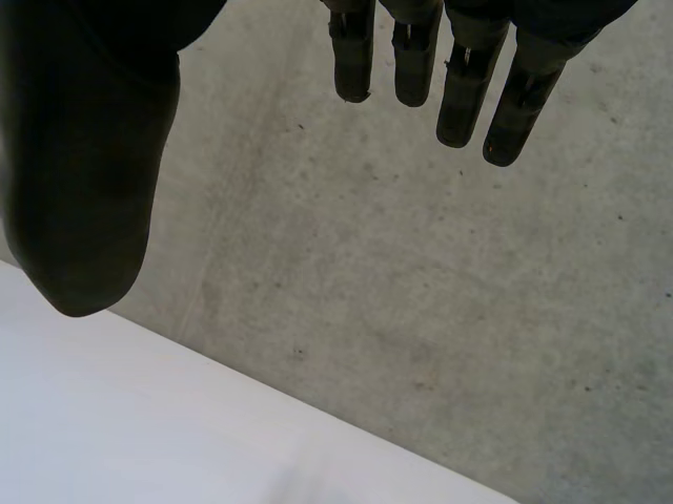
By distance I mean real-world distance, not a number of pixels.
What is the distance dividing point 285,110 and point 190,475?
0.530 meters

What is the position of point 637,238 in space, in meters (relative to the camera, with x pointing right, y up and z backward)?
(0.446, 0.014, -0.600)

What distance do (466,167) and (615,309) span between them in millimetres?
307

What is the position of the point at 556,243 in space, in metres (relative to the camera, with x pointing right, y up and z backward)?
(0.337, 0.008, -0.620)

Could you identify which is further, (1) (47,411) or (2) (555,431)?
(2) (555,431)

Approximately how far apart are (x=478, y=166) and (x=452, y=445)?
1.467 ft

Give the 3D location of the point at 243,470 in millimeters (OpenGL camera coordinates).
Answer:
(-105, -262, -484)

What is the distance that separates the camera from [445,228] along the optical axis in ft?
2.121

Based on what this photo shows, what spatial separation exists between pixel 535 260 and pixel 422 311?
0.188m

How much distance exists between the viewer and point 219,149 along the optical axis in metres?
0.697

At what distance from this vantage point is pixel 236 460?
49.7 centimetres

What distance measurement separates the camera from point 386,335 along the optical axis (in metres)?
0.672

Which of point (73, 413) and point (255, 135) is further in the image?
point (255, 135)

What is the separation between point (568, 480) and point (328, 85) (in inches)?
28.64

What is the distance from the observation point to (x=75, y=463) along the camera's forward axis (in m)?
0.410

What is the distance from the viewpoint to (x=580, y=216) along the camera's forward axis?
612 millimetres

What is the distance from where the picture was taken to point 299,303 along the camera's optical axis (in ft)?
2.273

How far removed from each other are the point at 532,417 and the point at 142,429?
1.845 feet

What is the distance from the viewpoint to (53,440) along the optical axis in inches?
16.80

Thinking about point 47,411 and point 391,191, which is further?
point 391,191

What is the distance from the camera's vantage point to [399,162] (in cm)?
65.2
